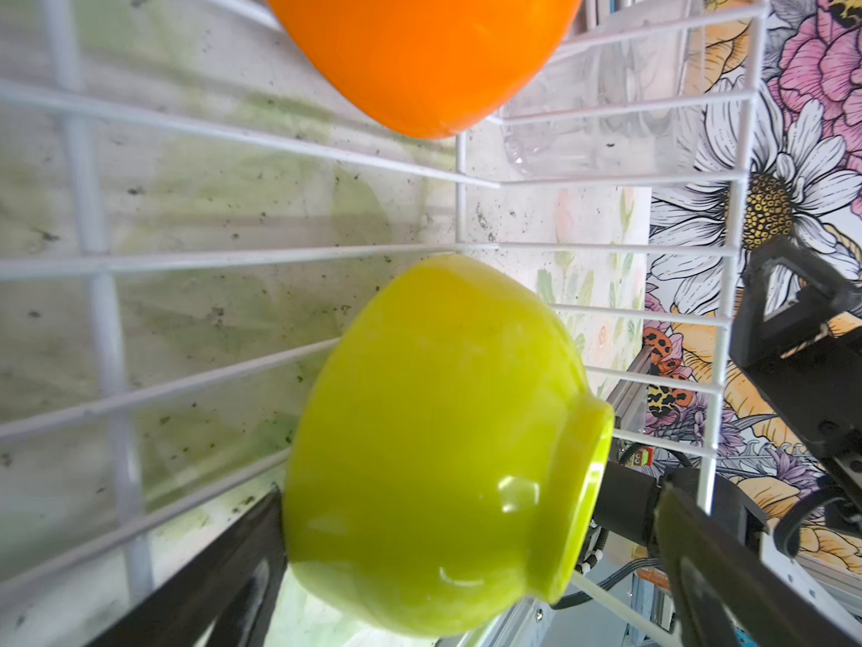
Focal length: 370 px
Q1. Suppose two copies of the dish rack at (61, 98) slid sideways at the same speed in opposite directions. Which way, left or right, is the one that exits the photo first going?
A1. left

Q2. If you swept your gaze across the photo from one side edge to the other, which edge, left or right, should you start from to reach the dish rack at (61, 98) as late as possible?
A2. right

